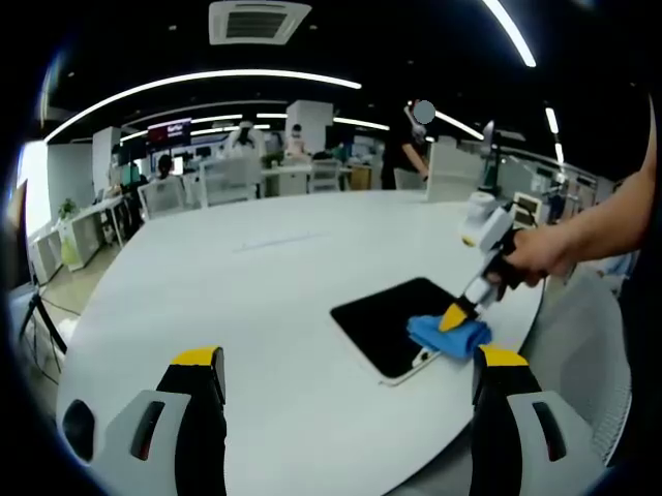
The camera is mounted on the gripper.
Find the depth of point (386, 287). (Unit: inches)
around 16.7in
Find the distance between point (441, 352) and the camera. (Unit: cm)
around 26.9cm
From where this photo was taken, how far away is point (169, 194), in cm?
around 157.3cm
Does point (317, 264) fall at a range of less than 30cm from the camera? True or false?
false
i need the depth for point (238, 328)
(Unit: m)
around 0.299m
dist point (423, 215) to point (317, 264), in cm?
around 67.1cm
